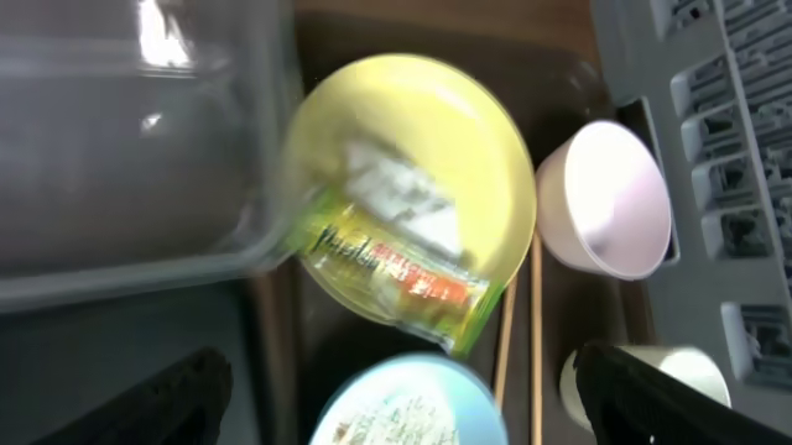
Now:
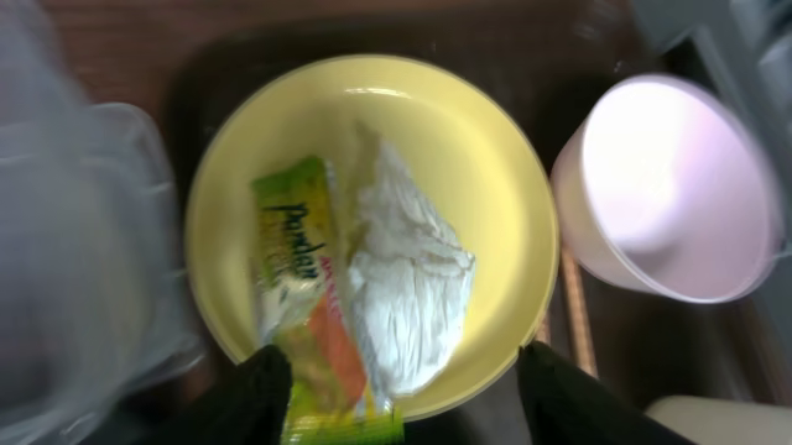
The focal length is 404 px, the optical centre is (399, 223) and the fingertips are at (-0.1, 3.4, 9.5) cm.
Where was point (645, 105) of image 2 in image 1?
[604, 143]
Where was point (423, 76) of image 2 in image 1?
[467, 86]
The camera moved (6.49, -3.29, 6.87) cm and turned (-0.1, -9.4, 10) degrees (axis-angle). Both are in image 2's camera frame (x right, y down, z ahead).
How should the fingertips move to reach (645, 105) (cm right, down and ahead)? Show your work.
In image 1: (604, 143)
Lens distortion: small
Without the rotation = (604, 143) rotated by (0.1, 9.4, -10) degrees = (676, 90)
Disparity in x = 676 - 645 = 31 px
Pixels from centre = 676 - 399 = 277 px
Depth = (focal length * move right - pixels from centre * move ahead) / disparity = (404 * 6.49 - 277 * 6.87) / 31 = (2621.96 - 1902.99) / 31 = 718.97 / 31 = 23.2 cm
Right of the camera ~ 14.3 cm
Down from the camera ~ -6.9 cm
Offset = (right, down, depth) - fingertips = (14.3, -6.9, 23.2) - (-0.1, 3.4, 9.5) = (14.4, -10.3, 13.7) cm
Between the fingers? no
